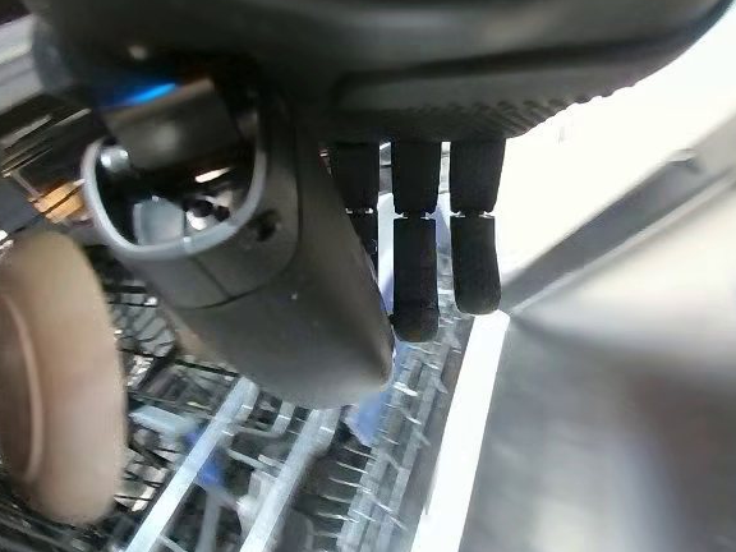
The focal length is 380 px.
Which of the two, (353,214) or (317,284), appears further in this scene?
(353,214)

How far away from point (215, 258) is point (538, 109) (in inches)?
2.12

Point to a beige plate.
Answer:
(49, 372)

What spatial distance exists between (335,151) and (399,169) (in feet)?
0.074

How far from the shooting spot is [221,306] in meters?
0.055

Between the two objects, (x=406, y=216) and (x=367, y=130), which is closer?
(x=367, y=130)

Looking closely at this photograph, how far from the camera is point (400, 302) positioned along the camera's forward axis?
5.12 inches

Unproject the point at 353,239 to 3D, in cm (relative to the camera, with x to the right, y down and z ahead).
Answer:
(-0.3, -0.6, 6.8)

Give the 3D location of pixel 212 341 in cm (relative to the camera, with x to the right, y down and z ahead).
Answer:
(-2.5, 1.1, 6.3)

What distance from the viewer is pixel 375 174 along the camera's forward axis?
0.443 feet

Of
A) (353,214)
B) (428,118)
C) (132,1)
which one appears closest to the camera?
(132,1)

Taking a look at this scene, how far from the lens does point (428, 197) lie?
5.51 inches

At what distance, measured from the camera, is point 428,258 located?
0.136 metres

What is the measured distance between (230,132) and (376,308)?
44 mm

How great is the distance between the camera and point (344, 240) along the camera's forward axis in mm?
63

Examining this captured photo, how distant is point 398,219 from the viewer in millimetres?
143

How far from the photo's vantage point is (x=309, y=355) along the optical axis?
0.069m

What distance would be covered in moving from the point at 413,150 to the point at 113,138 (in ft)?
0.306
